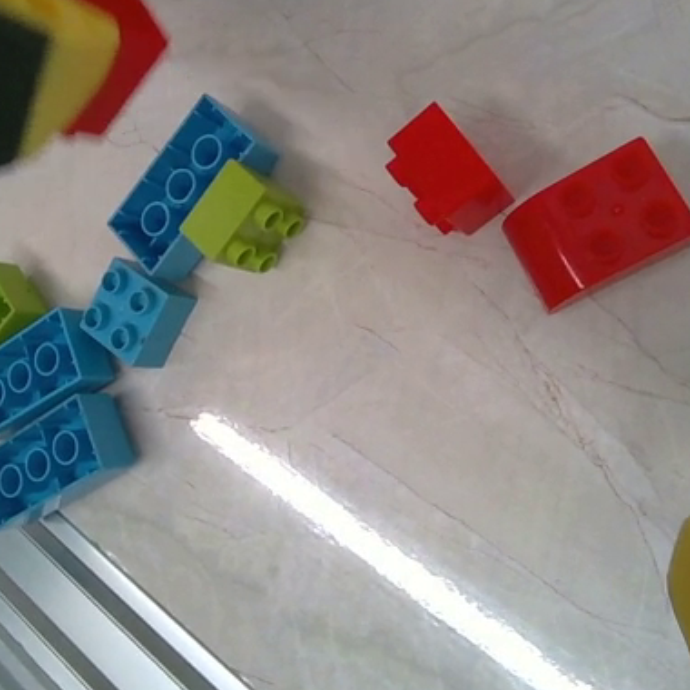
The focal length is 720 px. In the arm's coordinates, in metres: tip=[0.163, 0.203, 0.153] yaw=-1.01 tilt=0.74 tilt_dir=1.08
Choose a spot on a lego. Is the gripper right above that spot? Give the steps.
Lego: at (140, 37)
Spot straight below the gripper: (502, 468)
Offset right in the picture: about -0.074 m
Offset up in the picture: about 0.119 m
Picture right, in the arm's axes = (cos(yaw), sin(yaw)) = (cos(-1.01), sin(-1.01)) = (0.532, -0.847)
Picture up, in the arm's axes = (-sin(yaw), cos(yaw)) = (0.847, 0.532)
Move = offset right * picture right + offset up * picture up = -0.074 * (0.532, -0.847) + 0.119 * (0.847, 0.532) = (0.061, 0.126) m
Target = tip + move = (0.163, 0.203) + (0.061, 0.126) = (0.224, 0.329) m
Length of the move = sqrt(0.061^2 + 0.126^2) = 0.140 m
Lined up (within 0.02 m)? 0.140 >= 0.02, so no
